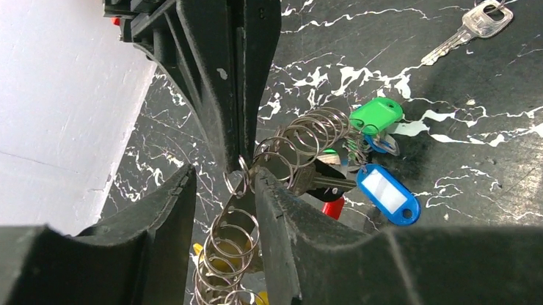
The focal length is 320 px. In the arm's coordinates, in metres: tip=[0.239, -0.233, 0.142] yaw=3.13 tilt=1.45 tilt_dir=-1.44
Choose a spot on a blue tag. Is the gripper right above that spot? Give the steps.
Blue tag: pixel (392, 198)
Where the gripper would land: (363, 215)
Gap right in the image ≈ 0.026 m
Gap up in the image ≈ 0.005 m
Image right, in the arm's axes = (cos(yaw), sin(yaw)) = (cos(3.13), sin(3.13)) = (-1.000, 0.012)
Image up, in the arm's axes = (-sin(yaw), cos(yaw)) = (-0.012, -1.000)
Move = gap right × image right + gap up × image up = 0.026 × (-1.000, 0.012) + 0.005 × (-0.012, -1.000) = (-0.026, -0.005) m
Target = tip + move = (0.239, -0.233) + (-0.026, -0.005) = (0.213, -0.238) m
Distance to move = √((-0.026)² + (-0.005)²) = 0.026 m
Lined up (within 0.02 m)? 0.026 ≥ 0.02, so no
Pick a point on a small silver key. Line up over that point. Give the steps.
Small silver key: pixel (480, 26)
Where the gripper would land: (363, 215)
Gap right in the image ≈ 0.105 m
Gap up in the image ≈ 0.099 m
Image right, in the arm's axes = (cos(yaw), sin(yaw)) = (cos(3.13), sin(3.13)) = (-1.000, 0.012)
Image up, in the arm's axes = (-sin(yaw), cos(yaw)) = (-0.012, -1.000)
Move = gap right × image right + gap up × image up = 0.105 × (-1.000, 0.012) + 0.099 × (-0.012, -1.000) = (-0.106, -0.098) m
Target = tip + move = (0.239, -0.233) + (-0.106, -0.098) = (0.133, -0.331) m
Distance to move = √((-0.106)² + (-0.098)²) = 0.144 m
Lined up to begin with (within 0.02 m)? 0.144 ≥ 0.02, so no
